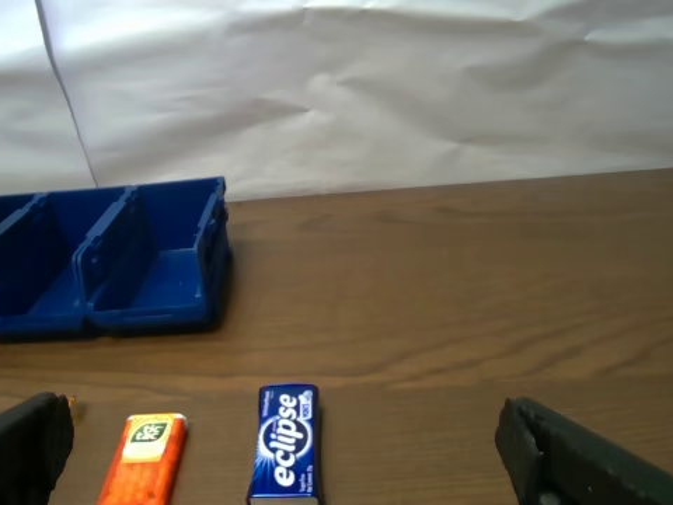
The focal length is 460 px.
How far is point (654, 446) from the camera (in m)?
0.27
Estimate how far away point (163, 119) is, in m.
0.57
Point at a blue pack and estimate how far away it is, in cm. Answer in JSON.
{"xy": [286, 458], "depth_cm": 25.5}
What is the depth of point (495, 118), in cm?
56.4
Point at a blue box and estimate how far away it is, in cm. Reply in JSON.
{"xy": [105, 258], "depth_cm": 40.0}
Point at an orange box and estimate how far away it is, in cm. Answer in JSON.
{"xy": [140, 479], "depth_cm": 26.0}
